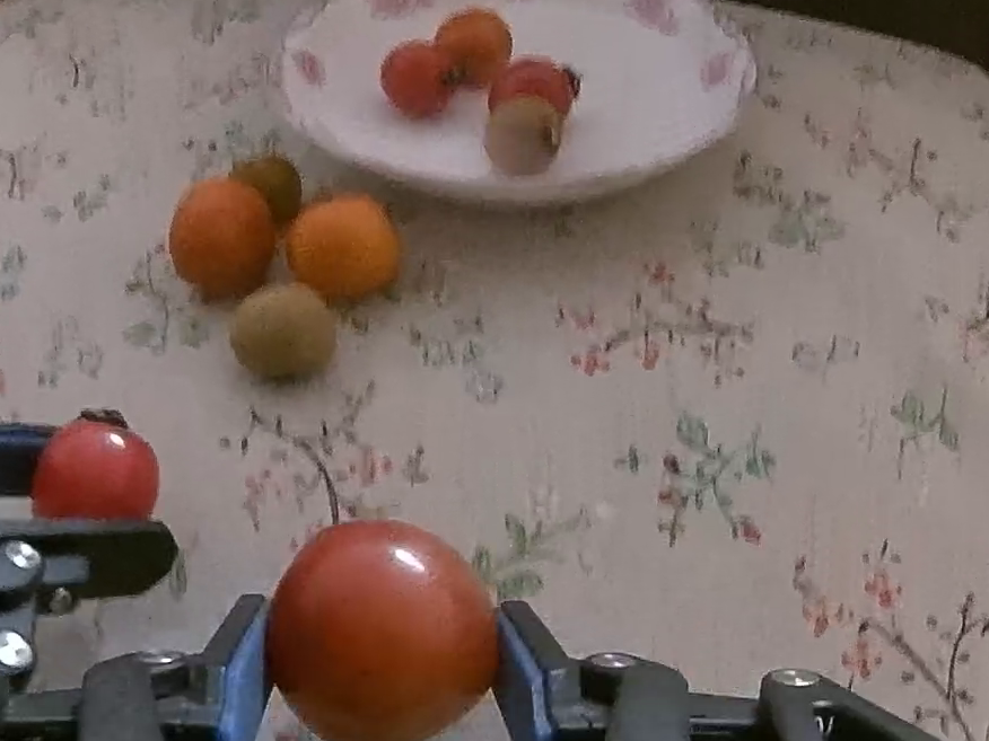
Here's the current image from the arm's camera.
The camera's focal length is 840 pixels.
Input: If the larger red tomato @ (383, 634) were picked up and set down right beside the small dark fruit @ (272, 183), would it have moved mostly away from the camera or toward the camera?
Output: Away from the camera
Input: Which side edge of the image, left or right, would the small dark fruit @ (272, 183) reach if pushed sideways along the longest route out?
Output: Right
Input: Would panning the wrist camera slightly right bring the small dark fruit @ (272, 183) nearer the image centre?
Output: No
Input: Pulled directly away from the camera, would the small dark fruit @ (272, 183) lead the way ahead of the larger red tomato @ (383, 634)?
Output: Yes
